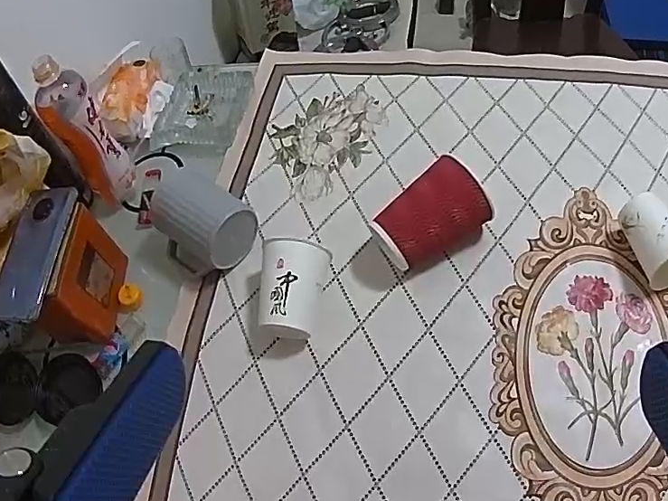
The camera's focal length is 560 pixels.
Quick check: is the red ribbed cup @ <433, 213> too wide for fingers that open to 30 cm? Write 1 for yes and 0 for no.
0
When the red ribbed cup @ <433, 213> is moved to the orange box @ <80, 266>, does it go right or left in the photo?
left
Someone wants to drag the grey ribbed cup @ <207, 222> to the orange box @ <80, 266>. Do they drag it right or left in the picture?
left
